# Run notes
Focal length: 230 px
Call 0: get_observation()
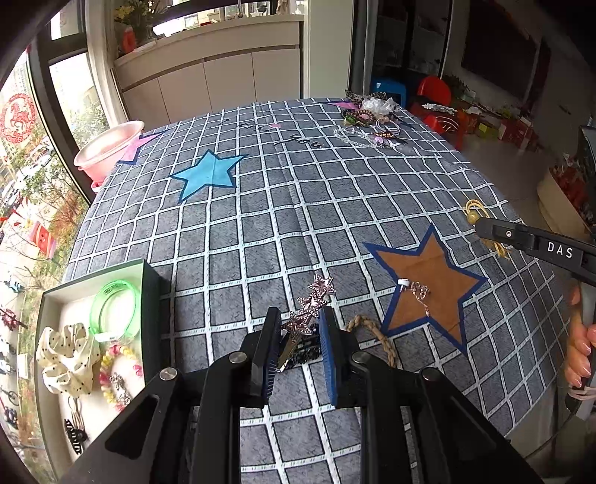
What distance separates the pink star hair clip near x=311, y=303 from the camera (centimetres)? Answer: roughly 13.5 centimetres
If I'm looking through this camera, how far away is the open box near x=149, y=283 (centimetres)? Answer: roughly 19.2 centimetres
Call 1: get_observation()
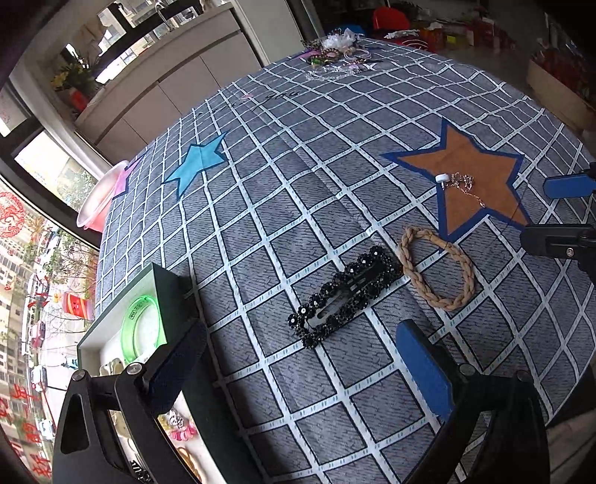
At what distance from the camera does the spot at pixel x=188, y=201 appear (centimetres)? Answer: roughly 25.2 centimetres
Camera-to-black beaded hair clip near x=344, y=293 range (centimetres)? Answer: roughly 14.5 centimetres
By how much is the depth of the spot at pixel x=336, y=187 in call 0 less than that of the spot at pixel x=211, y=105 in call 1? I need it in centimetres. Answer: 10.7 centimetres
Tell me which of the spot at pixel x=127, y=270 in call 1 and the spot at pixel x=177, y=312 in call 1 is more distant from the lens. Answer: the spot at pixel x=127, y=270 in call 1
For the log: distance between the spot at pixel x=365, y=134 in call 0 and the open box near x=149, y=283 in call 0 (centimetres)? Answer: roughly 42.5 centimetres
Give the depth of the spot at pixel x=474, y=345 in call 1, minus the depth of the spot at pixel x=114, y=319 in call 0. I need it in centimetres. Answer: -7.8 centimetres
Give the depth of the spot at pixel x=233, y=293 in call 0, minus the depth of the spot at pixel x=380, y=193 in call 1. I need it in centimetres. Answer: 3.8 centimetres
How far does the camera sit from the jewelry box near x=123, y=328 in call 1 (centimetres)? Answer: roughly 18.4 centimetres
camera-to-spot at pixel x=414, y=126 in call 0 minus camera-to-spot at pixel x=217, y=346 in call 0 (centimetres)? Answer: roughly 26.8 centimetres
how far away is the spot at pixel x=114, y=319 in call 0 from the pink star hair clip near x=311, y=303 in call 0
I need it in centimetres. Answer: roughly 22.0 centimetres
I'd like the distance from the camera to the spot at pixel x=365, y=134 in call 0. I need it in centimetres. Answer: roughly 38.6 centimetres
